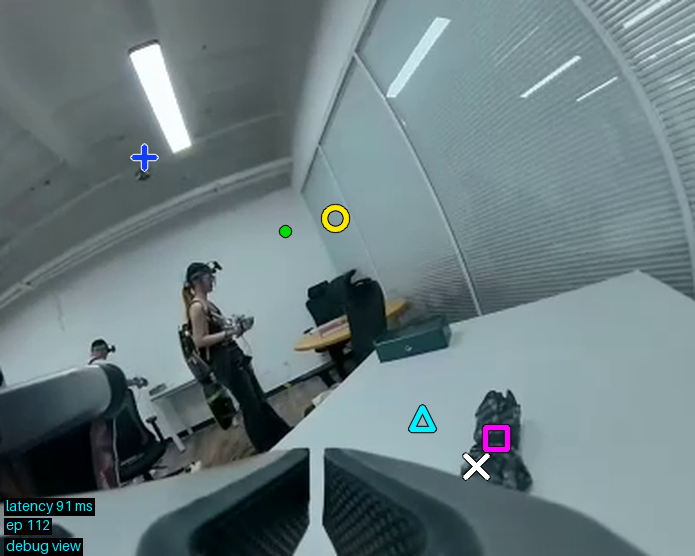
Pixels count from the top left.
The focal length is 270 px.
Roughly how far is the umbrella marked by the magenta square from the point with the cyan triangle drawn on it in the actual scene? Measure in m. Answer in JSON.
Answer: {"result_m": 0.22}
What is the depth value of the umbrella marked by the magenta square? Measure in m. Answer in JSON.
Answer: {"result_m": 0.30}
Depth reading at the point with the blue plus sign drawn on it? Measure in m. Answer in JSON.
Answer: {"result_m": 2.90}
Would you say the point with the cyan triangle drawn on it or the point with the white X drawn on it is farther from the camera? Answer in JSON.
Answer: {"result": "point with the cyan triangle drawn on it"}
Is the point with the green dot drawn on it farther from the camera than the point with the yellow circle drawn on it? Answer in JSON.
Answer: {"result": true}
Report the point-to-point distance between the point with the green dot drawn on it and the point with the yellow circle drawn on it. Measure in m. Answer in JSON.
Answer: {"result_m": 0.93}
